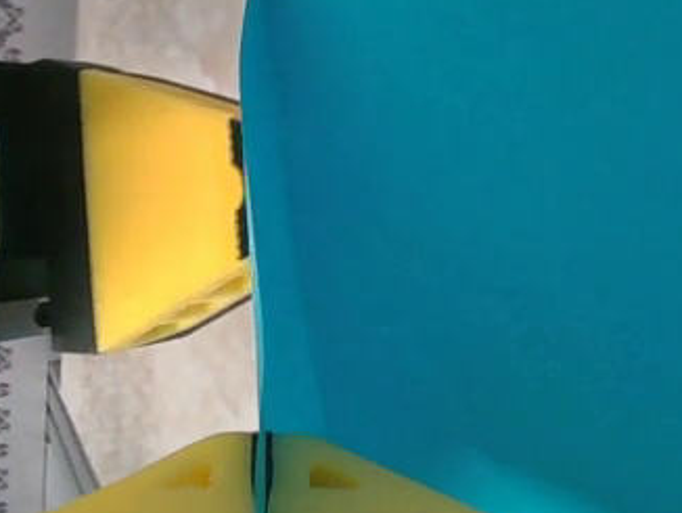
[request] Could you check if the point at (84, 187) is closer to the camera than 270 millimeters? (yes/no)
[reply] yes
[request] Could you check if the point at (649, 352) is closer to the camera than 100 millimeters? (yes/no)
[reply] no
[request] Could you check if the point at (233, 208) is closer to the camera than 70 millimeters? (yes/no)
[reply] no
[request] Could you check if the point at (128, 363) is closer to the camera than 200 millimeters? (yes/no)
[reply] no
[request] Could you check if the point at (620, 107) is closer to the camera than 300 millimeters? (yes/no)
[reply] yes
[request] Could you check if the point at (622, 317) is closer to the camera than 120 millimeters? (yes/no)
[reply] no
